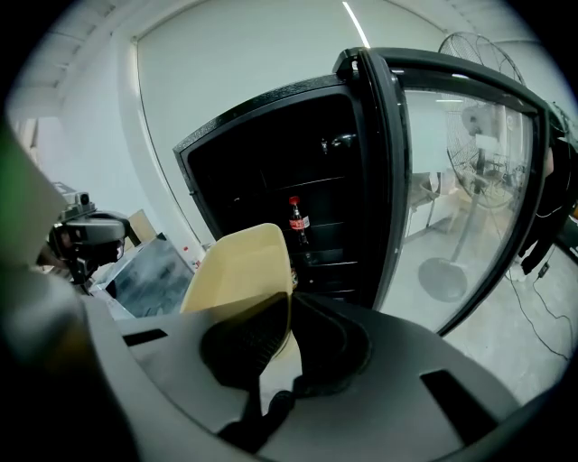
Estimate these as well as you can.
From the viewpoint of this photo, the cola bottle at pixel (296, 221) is 403 millimetres away.
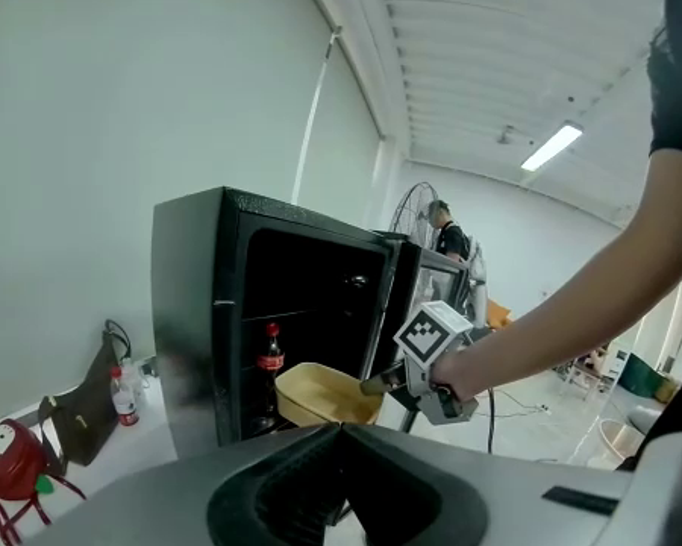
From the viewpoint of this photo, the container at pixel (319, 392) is 381 millimetres away.
